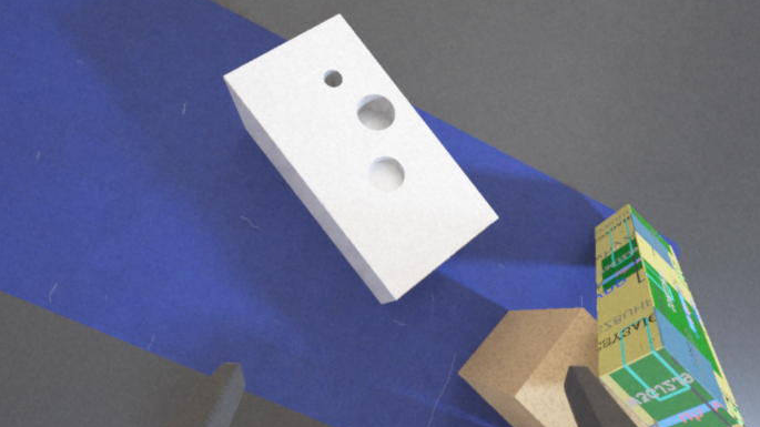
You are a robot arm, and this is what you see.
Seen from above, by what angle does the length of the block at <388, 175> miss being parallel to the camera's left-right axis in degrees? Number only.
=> 52
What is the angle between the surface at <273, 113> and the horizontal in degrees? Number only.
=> 0
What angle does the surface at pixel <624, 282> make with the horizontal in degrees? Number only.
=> 90
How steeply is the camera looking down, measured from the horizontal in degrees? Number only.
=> 74
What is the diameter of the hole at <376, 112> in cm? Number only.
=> 2.3
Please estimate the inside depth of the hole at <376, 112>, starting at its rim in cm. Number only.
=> 1.9
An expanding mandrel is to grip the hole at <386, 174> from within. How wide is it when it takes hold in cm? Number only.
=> 2.2
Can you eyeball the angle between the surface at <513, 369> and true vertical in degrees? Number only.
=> 0
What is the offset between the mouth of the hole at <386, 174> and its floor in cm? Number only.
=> 1.0
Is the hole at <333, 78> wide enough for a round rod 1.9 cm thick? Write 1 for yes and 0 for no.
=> 0
